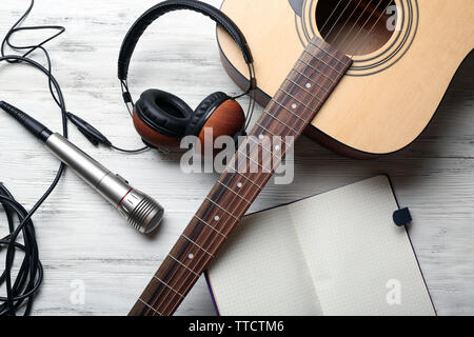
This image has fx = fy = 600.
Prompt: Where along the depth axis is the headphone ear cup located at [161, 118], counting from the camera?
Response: Approximately 72.2 cm.

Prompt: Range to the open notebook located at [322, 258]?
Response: Approximately 76.8 cm.

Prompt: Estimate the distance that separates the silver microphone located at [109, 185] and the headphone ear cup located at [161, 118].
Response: Approximately 12.4 cm.

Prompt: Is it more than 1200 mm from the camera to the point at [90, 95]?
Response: Nope.

